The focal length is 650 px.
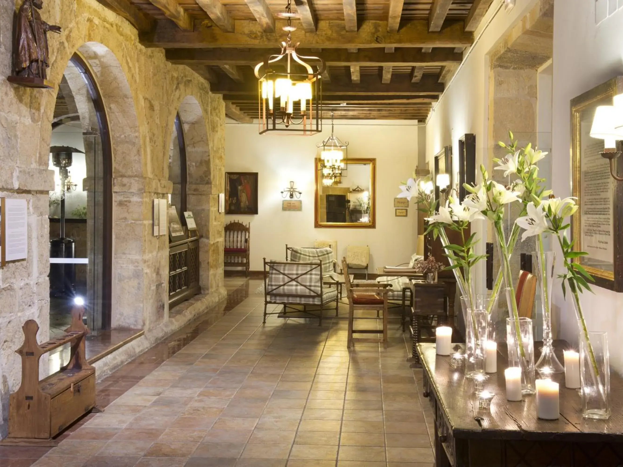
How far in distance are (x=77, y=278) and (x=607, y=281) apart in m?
4.85

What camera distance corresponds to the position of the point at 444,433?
2.66 m

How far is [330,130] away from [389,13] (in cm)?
745

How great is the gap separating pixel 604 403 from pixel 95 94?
527 cm

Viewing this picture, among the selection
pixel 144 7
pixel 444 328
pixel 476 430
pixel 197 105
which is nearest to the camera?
pixel 476 430

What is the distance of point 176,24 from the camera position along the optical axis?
6.36 m

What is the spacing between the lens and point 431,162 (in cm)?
1135

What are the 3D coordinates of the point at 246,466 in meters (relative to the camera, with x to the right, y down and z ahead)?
(-0.36, 1.27, 3.55)

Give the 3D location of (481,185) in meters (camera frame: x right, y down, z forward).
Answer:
(0.66, -0.19, 2.52)

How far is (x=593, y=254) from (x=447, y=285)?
3.03 metres

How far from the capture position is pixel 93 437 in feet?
13.1

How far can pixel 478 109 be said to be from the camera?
6.32 meters

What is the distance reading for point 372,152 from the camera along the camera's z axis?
43.1 feet

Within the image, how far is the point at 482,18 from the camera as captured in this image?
5.85 metres

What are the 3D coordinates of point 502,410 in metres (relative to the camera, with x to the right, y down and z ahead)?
(0.67, 0.62, 2.28)

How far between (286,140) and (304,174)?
2.64ft

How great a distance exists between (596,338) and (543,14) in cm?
275

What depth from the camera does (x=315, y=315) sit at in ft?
28.2

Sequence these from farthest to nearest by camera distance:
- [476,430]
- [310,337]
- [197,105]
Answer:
[197,105] > [310,337] > [476,430]

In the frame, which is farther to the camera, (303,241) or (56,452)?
(303,241)

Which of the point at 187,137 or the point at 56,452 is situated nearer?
the point at 56,452

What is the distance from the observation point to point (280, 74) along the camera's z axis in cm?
494

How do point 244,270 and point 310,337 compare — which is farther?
point 244,270
